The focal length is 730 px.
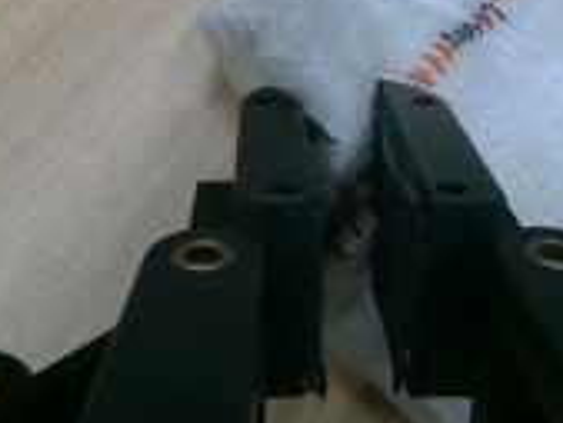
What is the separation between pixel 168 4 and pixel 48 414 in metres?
0.080

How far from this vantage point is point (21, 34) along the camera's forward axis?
0.400 feet

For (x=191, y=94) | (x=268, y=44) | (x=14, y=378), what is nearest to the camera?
(x=14, y=378)

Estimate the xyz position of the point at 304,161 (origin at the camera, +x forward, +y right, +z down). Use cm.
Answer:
(8.3, 0.3, -0.6)

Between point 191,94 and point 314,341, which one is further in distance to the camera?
point 191,94

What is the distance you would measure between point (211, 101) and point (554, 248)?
0.065 metres

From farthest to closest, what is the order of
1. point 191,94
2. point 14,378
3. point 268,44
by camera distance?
point 191,94 > point 268,44 > point 14,378

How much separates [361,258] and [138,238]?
3.6cm

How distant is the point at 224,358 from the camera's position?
61 mm

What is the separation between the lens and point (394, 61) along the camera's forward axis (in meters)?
0.105

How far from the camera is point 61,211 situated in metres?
0.113

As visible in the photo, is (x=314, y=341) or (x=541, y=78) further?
(x=541, y=78)

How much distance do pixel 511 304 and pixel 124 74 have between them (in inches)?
3.05

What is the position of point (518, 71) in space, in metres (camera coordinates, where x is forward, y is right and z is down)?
(0.106, 0.035, -0.021)

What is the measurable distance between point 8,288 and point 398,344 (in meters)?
0.059

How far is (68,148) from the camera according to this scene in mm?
116

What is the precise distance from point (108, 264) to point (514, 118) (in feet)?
0.211

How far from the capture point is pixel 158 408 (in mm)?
57

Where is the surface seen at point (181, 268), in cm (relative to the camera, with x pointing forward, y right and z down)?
(7.1, -1.0, 0.5)

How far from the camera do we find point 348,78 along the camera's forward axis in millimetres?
99

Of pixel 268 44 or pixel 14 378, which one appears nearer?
pixel 14 378

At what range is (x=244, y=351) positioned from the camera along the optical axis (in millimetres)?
62

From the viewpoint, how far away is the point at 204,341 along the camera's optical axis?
6.3 cm
